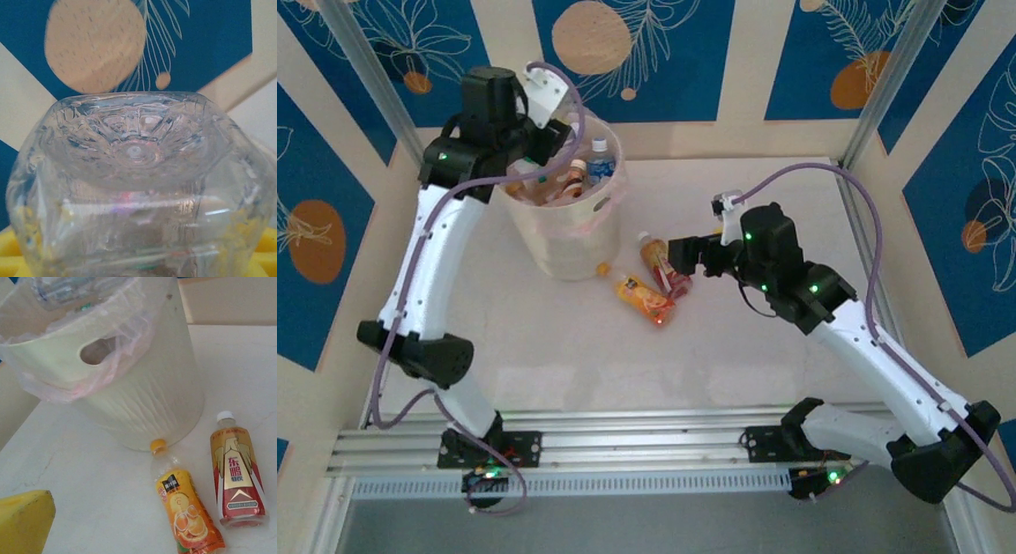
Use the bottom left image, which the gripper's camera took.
how far do I still have to push forward to be even with the orange-labelled bottle at column 187, row 514
(in millimeters) No need to be exact.
It's 159 mm.
In order to align with the red-labelled bottle at column 237, row 479, should the arm translate left or right?
Easy: right.
How should the jaws travel relative to themselves to get to the pinkish bag at column 125, row 342? (in millimeters) No need to be exact.
It needs 45 mm to the left, 35 mm up and 182 mm forward.
